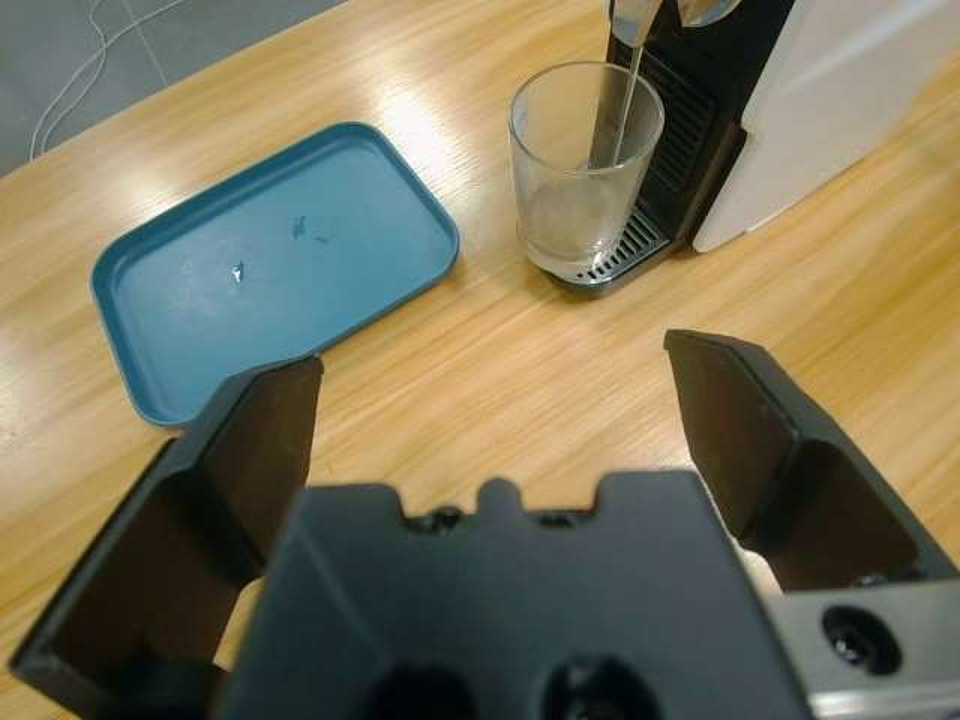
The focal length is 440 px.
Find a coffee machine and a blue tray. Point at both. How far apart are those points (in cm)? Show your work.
Coffee machine: pixel (782, 90), depth ≈ 18.5 cm
Blue tray: pixel (275, 263), depth ≈ 32.0 cm
Offset in the image plane ≈ 28.0 cm
Depth offset = 32.0 - 18.5 = 13.5 cm
Straight-line distance = √(offset in the image plane² + depth offset²) = √(28.0² + 13.5²) = 31.1 cm
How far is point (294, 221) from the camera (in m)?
0.332
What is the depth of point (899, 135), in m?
0.329
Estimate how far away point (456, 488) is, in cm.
25.8
